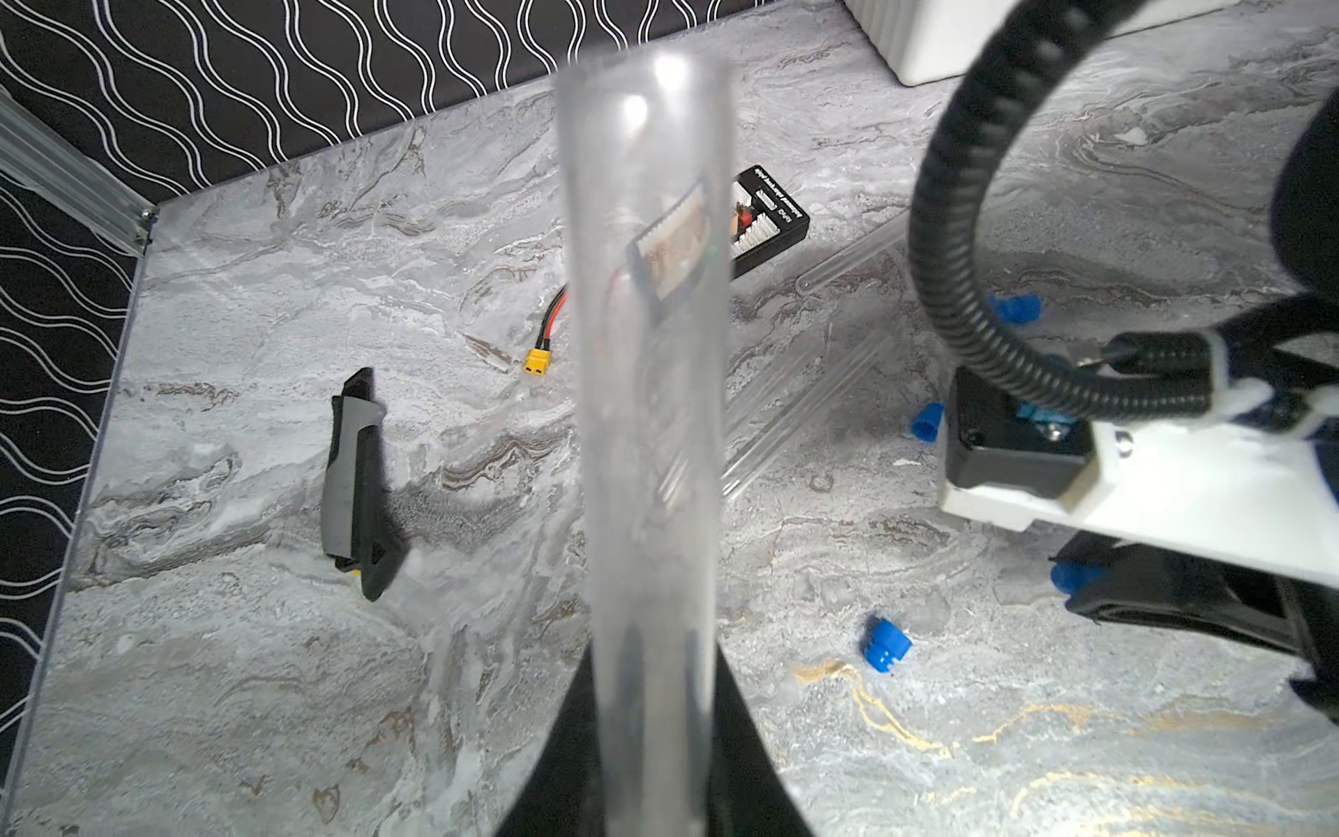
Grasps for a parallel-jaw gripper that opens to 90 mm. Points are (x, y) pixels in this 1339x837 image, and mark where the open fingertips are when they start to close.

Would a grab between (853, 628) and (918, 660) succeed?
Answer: Yes

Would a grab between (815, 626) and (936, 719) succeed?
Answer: No

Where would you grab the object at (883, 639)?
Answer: [[848, 620], [918, 679]]

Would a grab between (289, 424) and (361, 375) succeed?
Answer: No

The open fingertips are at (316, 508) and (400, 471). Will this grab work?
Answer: Yes

